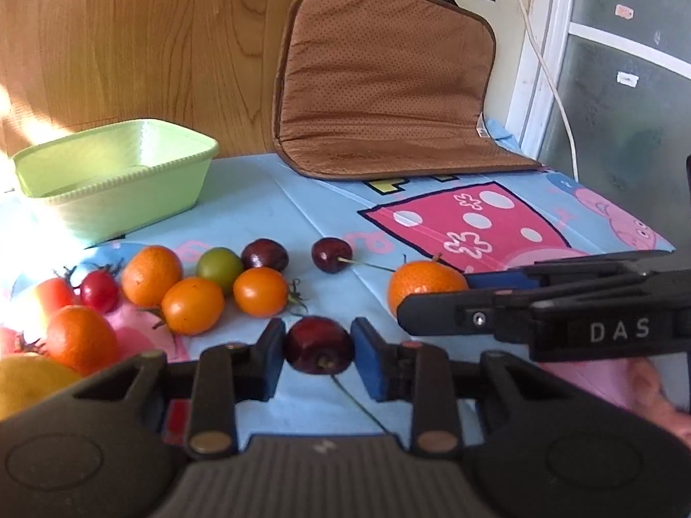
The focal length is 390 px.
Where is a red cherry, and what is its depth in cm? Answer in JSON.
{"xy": [318, 345], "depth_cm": 14.1}
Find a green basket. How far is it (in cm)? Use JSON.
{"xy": [95, 185], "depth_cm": 22.6}
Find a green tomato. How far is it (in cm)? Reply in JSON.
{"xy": [221, 266], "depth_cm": 21.7}
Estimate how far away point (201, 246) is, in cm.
27.3
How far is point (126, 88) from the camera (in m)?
0.380
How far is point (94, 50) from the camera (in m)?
0.331
